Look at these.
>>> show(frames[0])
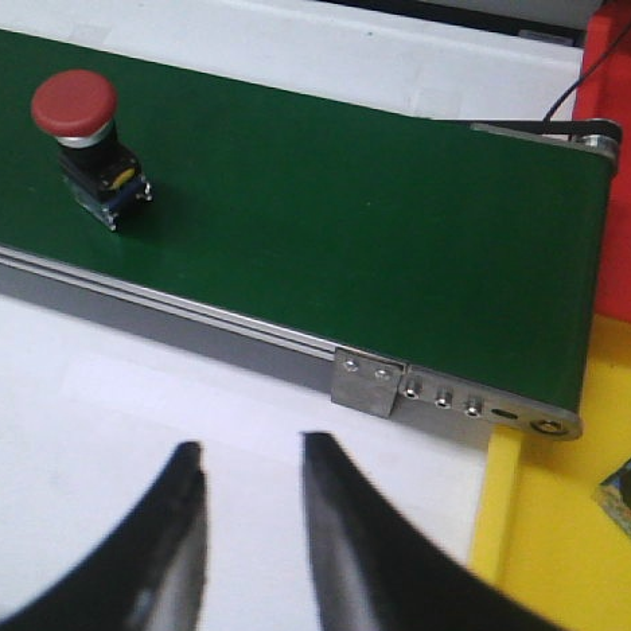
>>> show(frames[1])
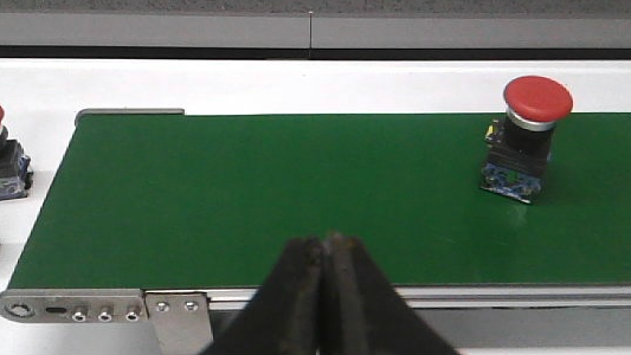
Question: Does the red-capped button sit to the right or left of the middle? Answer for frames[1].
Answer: right

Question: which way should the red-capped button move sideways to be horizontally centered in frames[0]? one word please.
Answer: right

